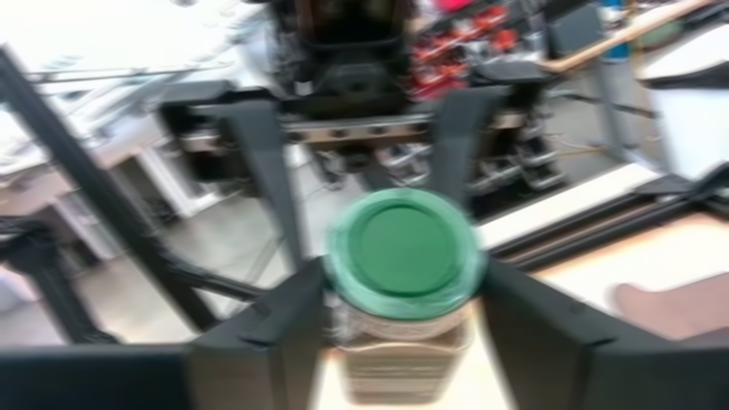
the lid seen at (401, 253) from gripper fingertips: 0.011 m.
